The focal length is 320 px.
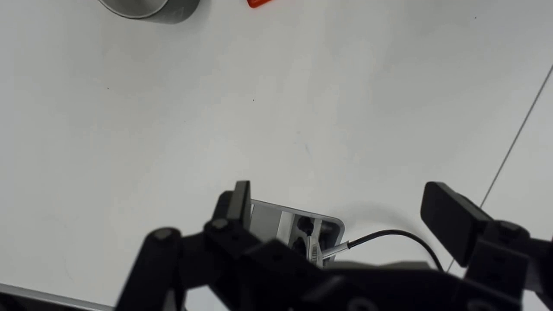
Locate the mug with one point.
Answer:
[179, 11]

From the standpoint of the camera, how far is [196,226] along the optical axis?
484 mm

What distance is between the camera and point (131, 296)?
0.272ft

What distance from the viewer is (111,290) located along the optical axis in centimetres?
53.0

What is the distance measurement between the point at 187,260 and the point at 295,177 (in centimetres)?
35.0

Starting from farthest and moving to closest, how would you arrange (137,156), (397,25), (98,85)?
(137,156) > (98,85) > (397,25)

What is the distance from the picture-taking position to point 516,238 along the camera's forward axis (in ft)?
0.36

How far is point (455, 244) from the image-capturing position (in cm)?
13.5

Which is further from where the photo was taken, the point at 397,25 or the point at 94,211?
the point at 94,211

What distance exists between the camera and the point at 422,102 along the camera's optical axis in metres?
0.41

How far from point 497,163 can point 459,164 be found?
0.05 metres

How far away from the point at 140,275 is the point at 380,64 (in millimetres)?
381

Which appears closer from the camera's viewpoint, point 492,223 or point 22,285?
point 492,223

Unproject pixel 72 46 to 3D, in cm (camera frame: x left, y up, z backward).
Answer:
(25.9, 13.9, -40.1)

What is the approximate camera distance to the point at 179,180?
0.46 m

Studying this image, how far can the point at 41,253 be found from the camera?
508mm

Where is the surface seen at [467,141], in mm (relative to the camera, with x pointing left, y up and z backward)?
(-255, 20, -425)

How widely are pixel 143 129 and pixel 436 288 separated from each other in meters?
0.42
